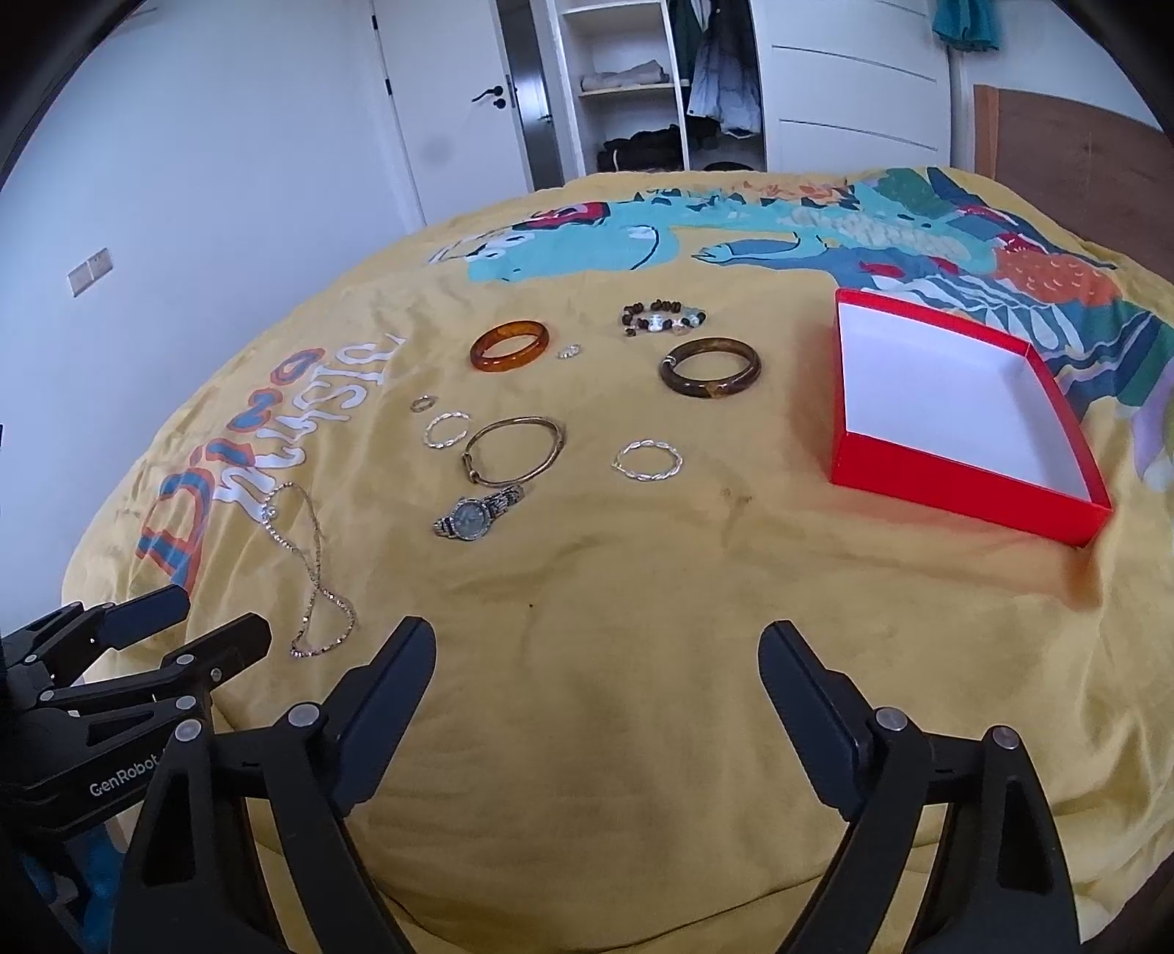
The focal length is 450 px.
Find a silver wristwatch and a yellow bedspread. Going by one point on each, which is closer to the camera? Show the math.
Silver wristwatch: pixel (470, 518), depth ≈ 25.7 cm
Yellow bedspread: pixel (596, 780), depth ≈ 14.9 cm
Comparison: 14.9 < 25.7
Closer: yellow bedspread
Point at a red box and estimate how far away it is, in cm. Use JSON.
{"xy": [952, 415], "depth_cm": 25.6}
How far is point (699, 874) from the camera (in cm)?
12.0
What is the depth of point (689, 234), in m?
0.579
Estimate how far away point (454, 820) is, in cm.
14.0
